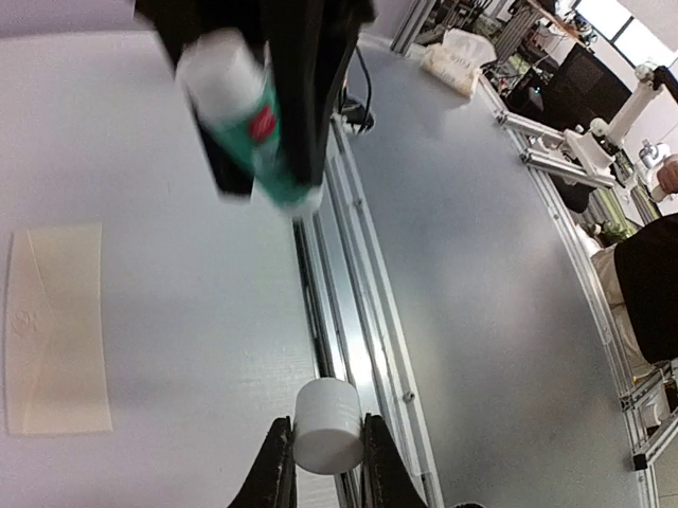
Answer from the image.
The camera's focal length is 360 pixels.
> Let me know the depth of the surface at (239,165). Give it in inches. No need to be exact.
4 inches.
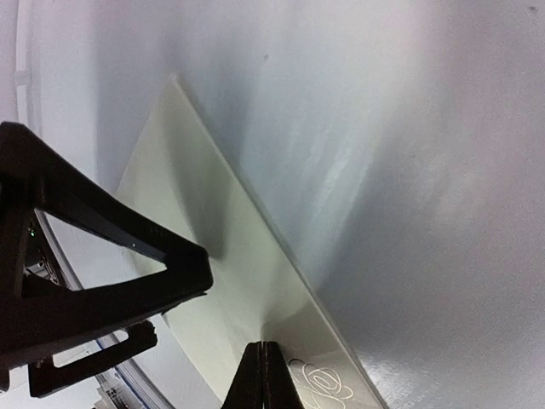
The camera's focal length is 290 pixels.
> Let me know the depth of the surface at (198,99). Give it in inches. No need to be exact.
3 inches.
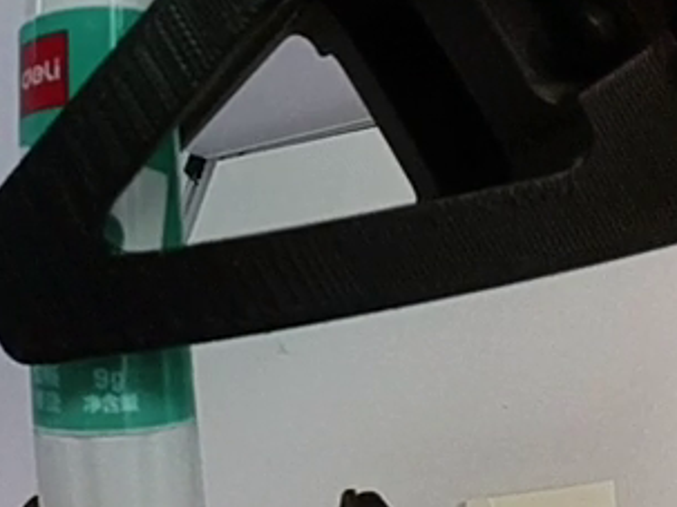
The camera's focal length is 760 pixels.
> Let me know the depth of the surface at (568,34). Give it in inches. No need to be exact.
3 inches.
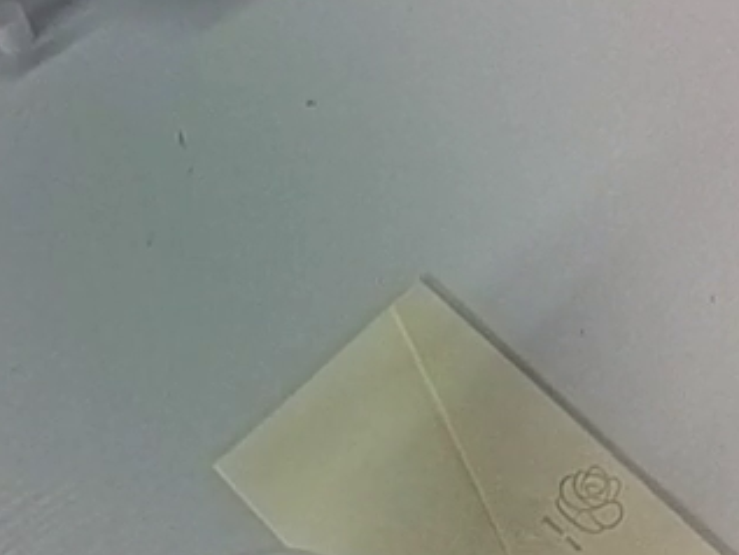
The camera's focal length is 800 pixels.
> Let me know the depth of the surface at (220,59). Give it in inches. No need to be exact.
15 inches.
